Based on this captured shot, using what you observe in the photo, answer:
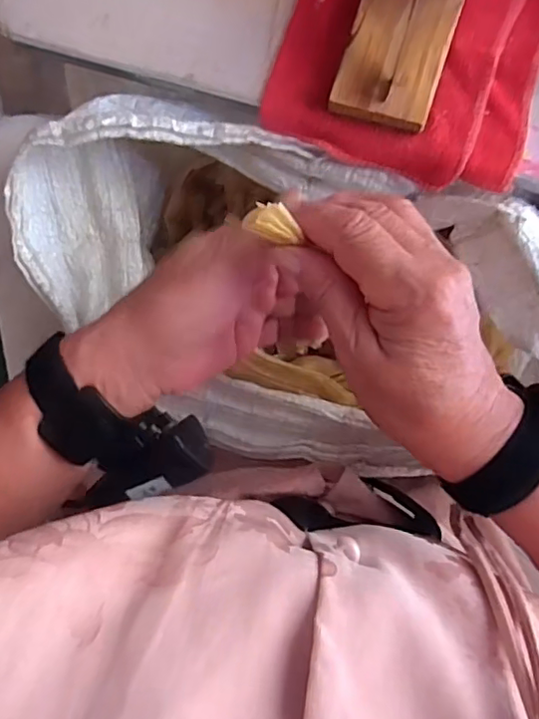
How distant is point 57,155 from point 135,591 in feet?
0.996

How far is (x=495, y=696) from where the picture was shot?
201mm

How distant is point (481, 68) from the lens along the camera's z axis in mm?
354

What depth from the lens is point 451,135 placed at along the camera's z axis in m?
0.356

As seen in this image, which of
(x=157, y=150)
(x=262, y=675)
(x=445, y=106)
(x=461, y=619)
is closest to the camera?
(x=262, y=675)

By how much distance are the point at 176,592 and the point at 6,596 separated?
5.4 cm

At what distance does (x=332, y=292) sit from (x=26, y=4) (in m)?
0.330

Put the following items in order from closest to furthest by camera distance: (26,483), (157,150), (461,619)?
1. (461,619)
2. (26,483)
3. (157,150)

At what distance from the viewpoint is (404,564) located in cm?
23.9

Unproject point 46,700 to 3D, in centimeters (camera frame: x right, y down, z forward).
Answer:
(-6.4, 9.8, 16.6)

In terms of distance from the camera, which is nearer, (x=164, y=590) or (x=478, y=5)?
(x=164, y=590)

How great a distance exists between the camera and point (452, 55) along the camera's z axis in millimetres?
358

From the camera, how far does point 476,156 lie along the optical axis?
357mm

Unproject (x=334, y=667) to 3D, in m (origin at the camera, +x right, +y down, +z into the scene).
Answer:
(0.020, 0.098, 0.186)

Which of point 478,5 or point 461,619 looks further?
point 478,5

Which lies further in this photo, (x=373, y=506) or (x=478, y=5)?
(x=478, y=5)

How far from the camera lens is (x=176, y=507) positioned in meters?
0.223

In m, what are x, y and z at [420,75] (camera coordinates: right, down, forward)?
(0.091, -0.172, 0.346)

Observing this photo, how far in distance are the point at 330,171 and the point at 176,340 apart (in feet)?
0.593

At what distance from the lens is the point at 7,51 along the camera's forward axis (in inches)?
22.62

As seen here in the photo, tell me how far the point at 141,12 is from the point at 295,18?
107 millimetres

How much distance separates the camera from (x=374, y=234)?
228 mm
